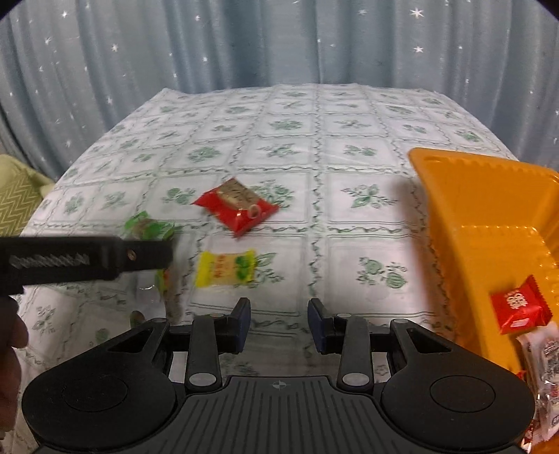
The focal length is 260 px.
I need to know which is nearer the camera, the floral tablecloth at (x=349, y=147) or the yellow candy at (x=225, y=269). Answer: The yellow candy.
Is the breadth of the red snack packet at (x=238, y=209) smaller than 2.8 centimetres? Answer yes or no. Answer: No.
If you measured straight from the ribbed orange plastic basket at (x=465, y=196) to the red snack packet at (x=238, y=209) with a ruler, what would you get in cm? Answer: About 20.0 centimetres.
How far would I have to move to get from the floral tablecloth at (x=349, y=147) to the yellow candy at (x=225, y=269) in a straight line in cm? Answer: About 21.8 centimetres.
